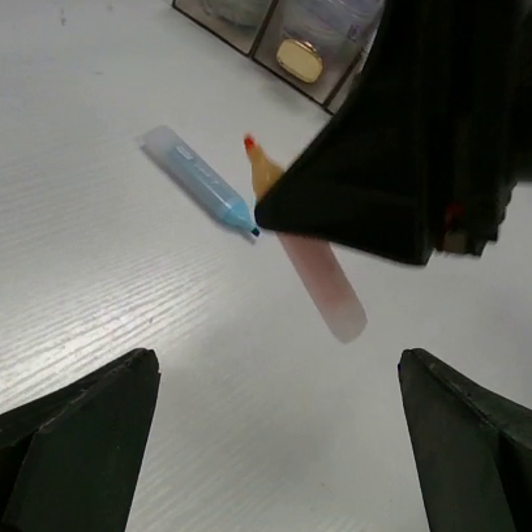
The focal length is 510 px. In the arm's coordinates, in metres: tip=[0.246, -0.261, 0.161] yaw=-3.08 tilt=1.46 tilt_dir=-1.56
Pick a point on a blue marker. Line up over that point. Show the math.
Blue marker: at (161, 144)
Going straight down, the gripper lands at: (160, 473)
Gap right in the image: about -0.035 m
Gap up in the image: about 0.213 m
Image right, in the arm's axes = (cos(yaw), sin(yaw)) = (cos(-3.08), sin(-3.08)) = (-0.998, -0.062)
Image up, in the arm's axes = (-sin(yaw), cos(yaw)) = (0.062, -0.998)
Move = gap right * image right + gap up * image up = -0.035 * (-0.998, -0.062) + 0.213 * (0.062, -0.998) = (0.048, -0.210) m
Goal = tip + move = (0.246, -0.261) + (0.048, -0.210) = (0.294, -0.471) m
Distance to move = sqrt(0.048^2 + (-0.210)^2) = 0.215 m
Lined up to begin with (within 0.02 m)? 0.215 >= 0.02, so no
